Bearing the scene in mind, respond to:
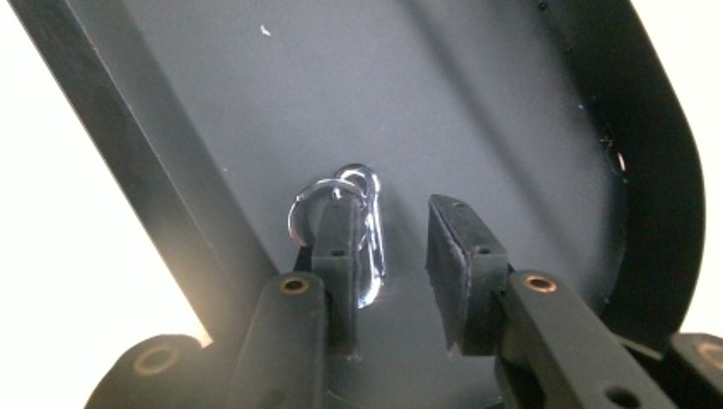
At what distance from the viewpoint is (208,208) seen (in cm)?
13.4

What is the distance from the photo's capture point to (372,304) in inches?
5.43

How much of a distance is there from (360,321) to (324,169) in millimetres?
58

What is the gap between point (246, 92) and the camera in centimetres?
13.3

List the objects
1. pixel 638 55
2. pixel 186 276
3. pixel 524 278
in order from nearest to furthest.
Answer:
pixel 524 278, pixel 638 55, pixel 186 276

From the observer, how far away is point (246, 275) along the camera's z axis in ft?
0.445

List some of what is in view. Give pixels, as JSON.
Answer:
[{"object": "ring", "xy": [300, 212]}, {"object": "carabiner", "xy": [364, 230]}]

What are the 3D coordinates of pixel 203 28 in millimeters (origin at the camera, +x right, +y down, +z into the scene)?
(-56, -63, 132)

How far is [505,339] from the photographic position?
0.073 meters

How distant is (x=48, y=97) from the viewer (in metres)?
0.131

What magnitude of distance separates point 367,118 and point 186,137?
2.58 inches

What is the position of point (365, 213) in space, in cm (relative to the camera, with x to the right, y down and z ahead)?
(0.2, 0.4, 13.5)

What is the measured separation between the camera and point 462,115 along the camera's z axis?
0.136 m

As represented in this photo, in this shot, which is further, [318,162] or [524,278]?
[318,162]

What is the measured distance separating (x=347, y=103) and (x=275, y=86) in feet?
0.087

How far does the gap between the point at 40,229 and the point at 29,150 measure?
0.093 ft

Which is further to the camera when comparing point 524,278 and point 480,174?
point 480,174

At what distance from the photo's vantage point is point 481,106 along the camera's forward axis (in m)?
0.136
